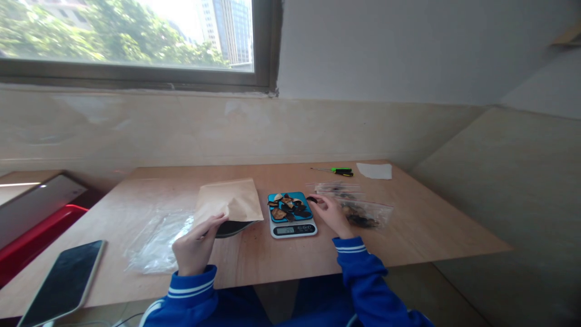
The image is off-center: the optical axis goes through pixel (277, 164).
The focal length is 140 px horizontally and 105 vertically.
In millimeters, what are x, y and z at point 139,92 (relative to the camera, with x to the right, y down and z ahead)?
(-410, -285, 430)

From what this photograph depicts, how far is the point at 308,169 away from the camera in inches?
26.63

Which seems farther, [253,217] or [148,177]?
[148,177]

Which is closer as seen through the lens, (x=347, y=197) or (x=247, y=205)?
(x=247, y=205)

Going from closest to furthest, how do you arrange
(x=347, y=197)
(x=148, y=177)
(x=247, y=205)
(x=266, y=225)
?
(x=247, y=205) < (x=266, y=225) < (x=347, y=197) < (x=148, y=177)

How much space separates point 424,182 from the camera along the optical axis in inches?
29.70

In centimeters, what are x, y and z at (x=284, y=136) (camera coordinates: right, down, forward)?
(3.0, -15.4, 59.6)

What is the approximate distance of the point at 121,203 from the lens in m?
0.468

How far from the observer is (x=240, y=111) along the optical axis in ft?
1.638

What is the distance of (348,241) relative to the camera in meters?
0.318

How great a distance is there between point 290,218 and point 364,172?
0.479 m

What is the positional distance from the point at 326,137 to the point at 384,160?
0.391m

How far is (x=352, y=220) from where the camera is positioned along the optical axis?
44.0cm

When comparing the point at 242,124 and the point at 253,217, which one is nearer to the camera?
the point at 253,217

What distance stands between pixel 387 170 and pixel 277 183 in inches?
21.20

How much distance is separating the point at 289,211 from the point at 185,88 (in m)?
0.580

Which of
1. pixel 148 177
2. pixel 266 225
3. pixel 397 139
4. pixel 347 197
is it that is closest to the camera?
pixel 266 225

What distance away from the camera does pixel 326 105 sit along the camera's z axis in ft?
1.679

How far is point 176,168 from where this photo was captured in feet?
2.144

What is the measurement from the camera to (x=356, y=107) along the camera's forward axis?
1.752ft

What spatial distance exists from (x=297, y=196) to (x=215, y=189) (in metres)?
0.274

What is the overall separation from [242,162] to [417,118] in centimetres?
78.7

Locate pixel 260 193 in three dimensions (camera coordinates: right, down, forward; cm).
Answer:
(-6.4, 14.8, 54.6)
